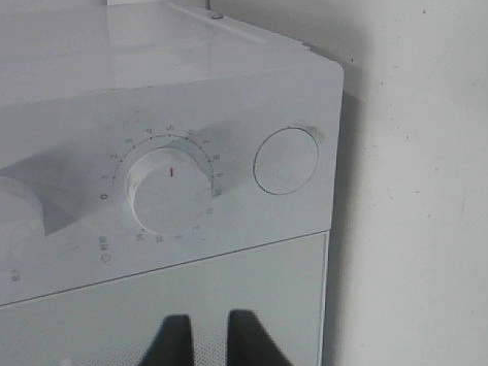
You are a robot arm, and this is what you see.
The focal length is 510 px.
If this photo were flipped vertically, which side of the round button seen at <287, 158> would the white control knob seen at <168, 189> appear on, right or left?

Left.

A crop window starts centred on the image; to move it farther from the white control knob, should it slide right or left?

Right.

